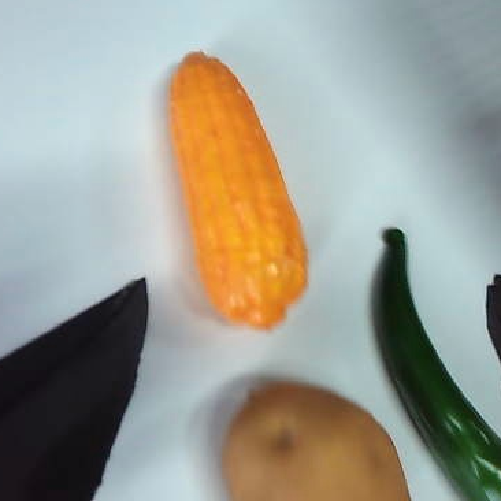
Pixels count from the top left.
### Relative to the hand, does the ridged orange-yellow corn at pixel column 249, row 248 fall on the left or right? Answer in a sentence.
In the photo, the ridged orange-yellow corn at pixel column 249, row 248 is found to the left of the gripper.

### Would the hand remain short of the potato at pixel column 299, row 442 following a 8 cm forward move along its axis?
No.

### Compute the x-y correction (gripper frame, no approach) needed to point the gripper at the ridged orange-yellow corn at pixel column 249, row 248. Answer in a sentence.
In the end effector's frame, pointing the fingers straight at the ridged orange-yellow corn at pixel column 249, row 248 calls for a shift of 2.9 cm to the left and 4.7 cm down.

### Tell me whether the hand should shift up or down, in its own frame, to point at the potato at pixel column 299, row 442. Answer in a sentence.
In the tool frame, pointing straight at the potato at pixel column 299, row 442 requires the gripper to move down.

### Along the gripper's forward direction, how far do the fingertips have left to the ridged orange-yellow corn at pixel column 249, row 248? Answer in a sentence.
In the pointing direction, the distance still to close between the jaws and the ridged orange-yellow corn at pixel column 249, row 248 is 11.5 cm.

